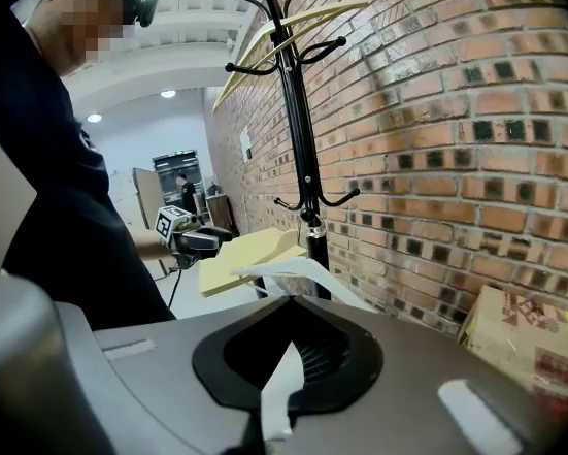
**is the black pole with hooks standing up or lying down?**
standing upright

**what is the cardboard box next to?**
the cardboard box is next to the brick wall.

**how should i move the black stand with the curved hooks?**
hold it by the upright pole and keep it vertical so it doesn't tip over.

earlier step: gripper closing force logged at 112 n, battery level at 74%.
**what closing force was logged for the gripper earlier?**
the gripper's closing force was logged at 112 n.

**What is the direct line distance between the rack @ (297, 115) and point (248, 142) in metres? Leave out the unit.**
1.23

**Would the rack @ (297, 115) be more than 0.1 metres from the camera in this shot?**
Yes

